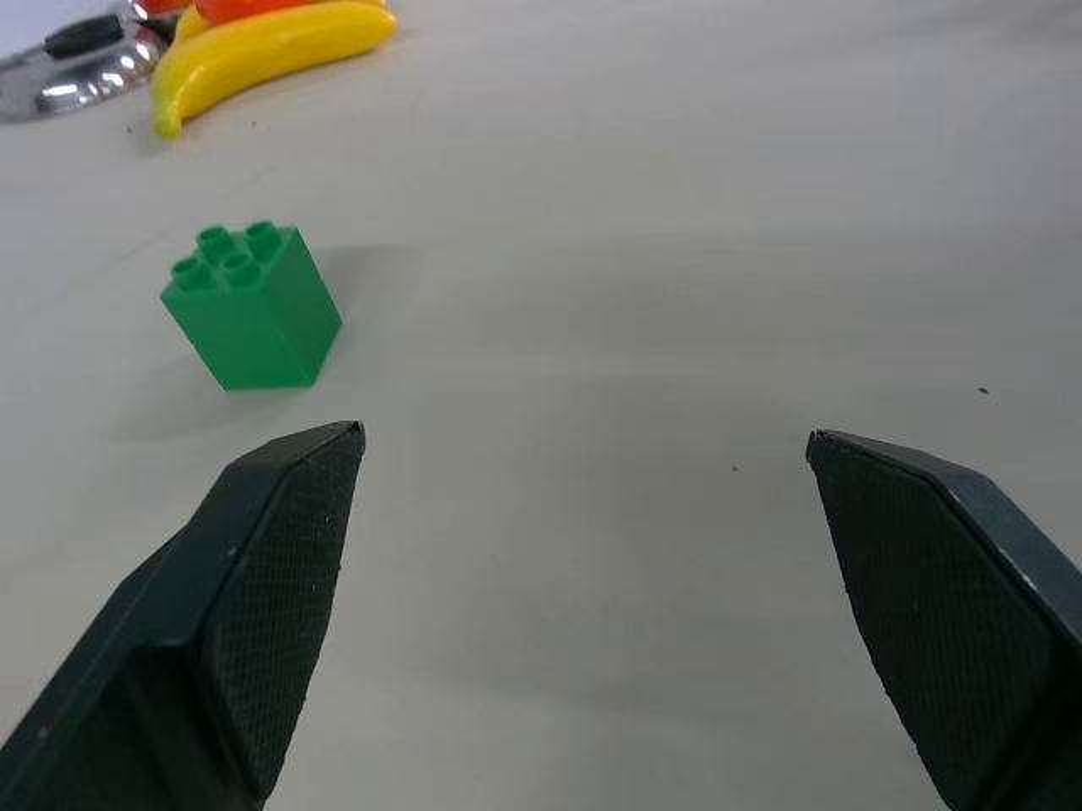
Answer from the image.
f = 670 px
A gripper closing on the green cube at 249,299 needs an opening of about 1.7 in.
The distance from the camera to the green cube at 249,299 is 7.5 in.
